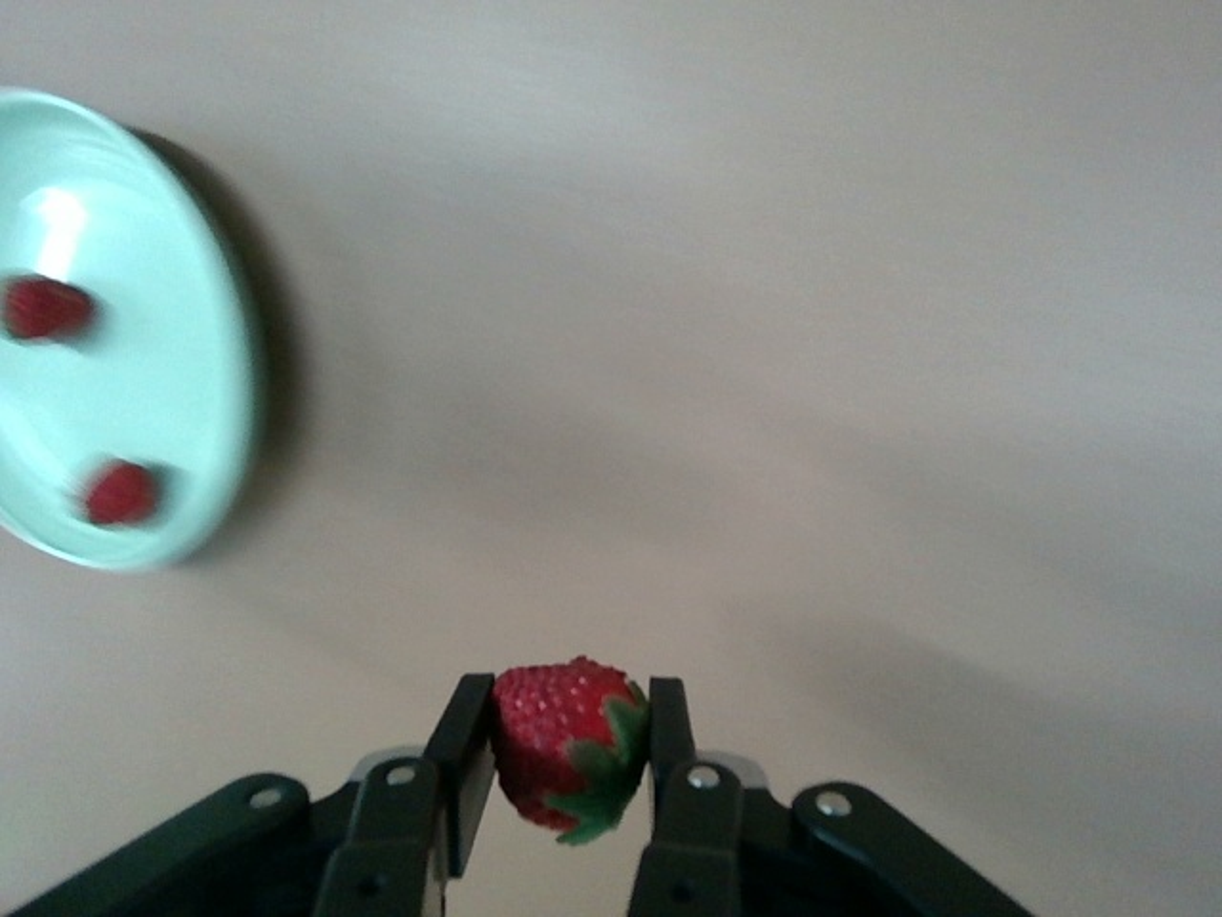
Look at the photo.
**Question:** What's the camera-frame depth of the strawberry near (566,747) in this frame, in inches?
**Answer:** Roughly 5.2 in.

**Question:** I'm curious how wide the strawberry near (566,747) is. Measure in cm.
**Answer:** Roughly 2.8 cm.

